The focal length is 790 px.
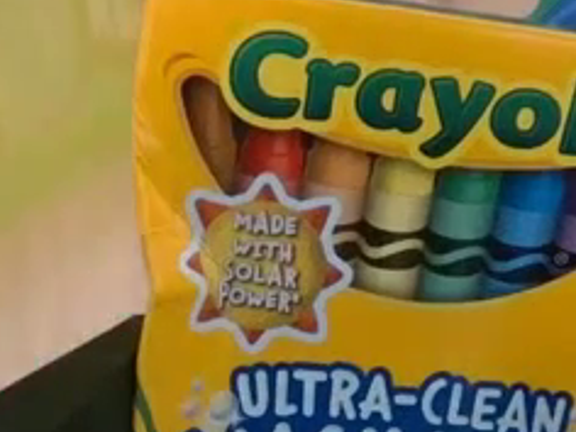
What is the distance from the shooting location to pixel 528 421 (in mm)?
85

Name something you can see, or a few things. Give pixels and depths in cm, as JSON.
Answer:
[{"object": "crayon box", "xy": [413, 303], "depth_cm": 8.5}]

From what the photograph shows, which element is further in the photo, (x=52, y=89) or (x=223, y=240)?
(x=52, y=89)

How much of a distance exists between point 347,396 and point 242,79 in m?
0.036

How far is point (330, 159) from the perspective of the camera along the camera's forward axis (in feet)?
0.279

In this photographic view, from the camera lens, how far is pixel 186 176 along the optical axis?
0.283 feet

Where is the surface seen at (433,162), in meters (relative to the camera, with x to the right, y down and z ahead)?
(0.015, -0.006, 0.083)

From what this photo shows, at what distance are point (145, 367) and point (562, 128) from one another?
0.175ft

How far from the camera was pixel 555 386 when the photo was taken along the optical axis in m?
0.085

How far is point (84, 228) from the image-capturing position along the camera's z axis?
0.829ft

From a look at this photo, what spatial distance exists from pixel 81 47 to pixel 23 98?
0.084 ft

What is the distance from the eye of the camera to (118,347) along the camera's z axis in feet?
0.307

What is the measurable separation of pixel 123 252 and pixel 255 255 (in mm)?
172

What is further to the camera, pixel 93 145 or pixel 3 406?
pixel 93 145

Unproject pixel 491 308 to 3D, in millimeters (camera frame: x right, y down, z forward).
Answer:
(22, 10, 85)

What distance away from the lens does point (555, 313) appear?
0.085m

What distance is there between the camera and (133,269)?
250 millimetres
